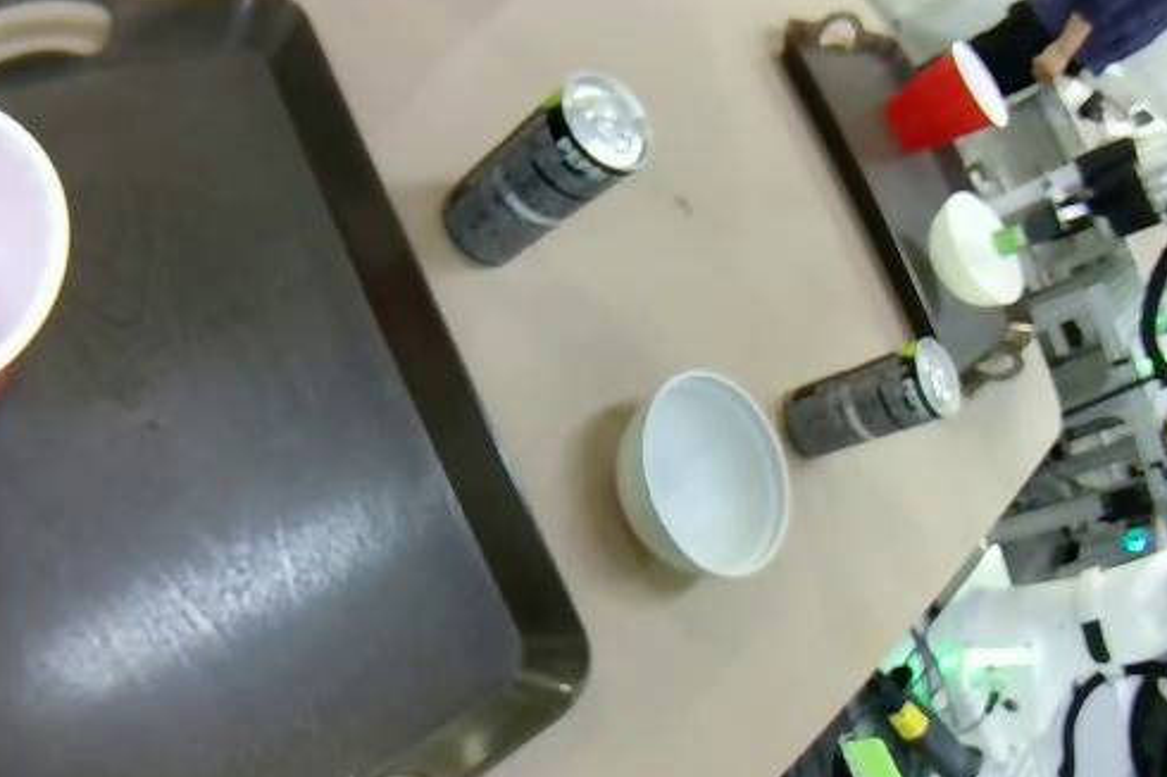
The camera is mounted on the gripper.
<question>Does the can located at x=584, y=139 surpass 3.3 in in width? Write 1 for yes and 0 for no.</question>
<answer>0</answer>
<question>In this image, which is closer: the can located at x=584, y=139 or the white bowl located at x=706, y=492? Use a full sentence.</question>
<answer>Comparing the can located at x=584, y=139 and the white bowl located at x=706, y=492, the smaller distance from the camera belongs to the can.</answer>
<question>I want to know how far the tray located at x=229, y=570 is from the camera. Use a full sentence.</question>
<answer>Along the camera's viewing axis, the tray located at x=229, y=570 is 12.9 in out.</answer>
